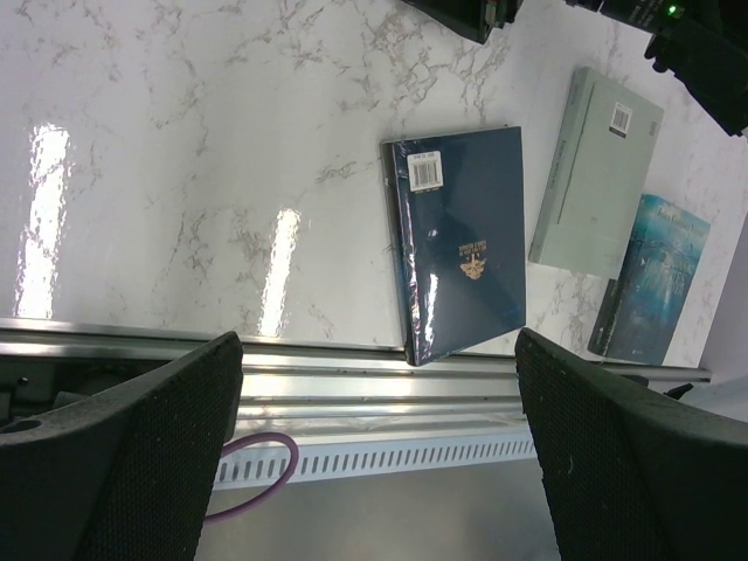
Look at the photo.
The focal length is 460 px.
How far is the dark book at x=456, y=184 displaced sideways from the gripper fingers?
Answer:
That's 7.3 cm right.
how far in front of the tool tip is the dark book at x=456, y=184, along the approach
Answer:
I'd say 26.5 cm.
